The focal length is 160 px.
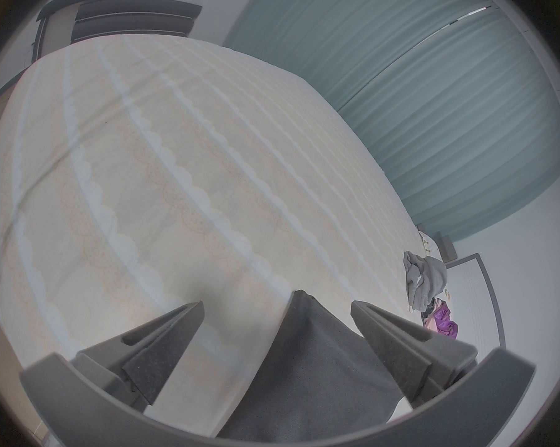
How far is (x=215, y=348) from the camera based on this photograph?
94 millimetres

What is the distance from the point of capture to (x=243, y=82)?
1.000 ft

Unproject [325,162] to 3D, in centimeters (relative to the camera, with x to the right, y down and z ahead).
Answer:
(10.3, -13.9, 34.5)

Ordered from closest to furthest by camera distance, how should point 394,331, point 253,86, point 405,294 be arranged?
point 394,331 < point 253,86 < point 405,294

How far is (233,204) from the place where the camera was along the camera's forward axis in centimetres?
15.9

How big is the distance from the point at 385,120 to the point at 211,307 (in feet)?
5.251

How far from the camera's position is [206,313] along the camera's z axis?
10.3 centimetres

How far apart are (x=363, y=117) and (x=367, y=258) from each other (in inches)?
54.75

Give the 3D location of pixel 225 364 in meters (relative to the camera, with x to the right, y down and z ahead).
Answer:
(-0.041, 0.107, 0.092)

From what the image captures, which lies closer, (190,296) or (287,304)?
(190,296)

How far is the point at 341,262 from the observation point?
0.741ft

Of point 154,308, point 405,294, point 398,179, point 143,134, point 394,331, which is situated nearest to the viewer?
point 394,331

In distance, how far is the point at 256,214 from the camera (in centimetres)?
17.1

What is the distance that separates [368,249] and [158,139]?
377 mm

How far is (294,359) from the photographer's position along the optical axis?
112 millimetres

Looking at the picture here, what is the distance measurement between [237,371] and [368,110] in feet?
5.361

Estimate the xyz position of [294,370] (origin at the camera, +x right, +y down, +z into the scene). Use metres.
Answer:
(0.013, 0.126, 0.106)

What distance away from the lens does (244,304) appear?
0.406ft

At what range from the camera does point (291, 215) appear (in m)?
0.202

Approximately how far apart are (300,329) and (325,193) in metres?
0.226

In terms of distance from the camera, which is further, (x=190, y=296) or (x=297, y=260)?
(x=297, y=260)

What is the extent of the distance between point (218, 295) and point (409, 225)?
1100 mm

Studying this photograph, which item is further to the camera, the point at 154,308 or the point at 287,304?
the point at 287,304
